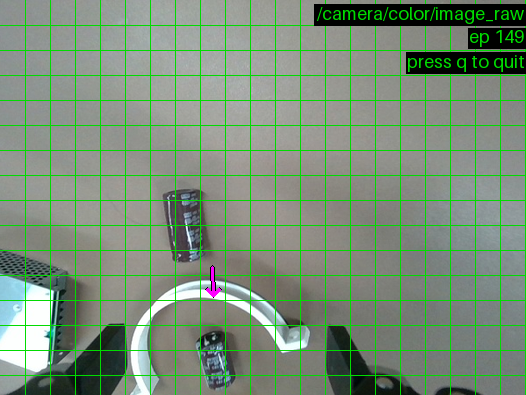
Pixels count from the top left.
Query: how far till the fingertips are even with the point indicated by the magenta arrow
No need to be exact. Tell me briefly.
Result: About 0.14 m.
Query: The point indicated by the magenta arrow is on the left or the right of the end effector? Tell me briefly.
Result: left
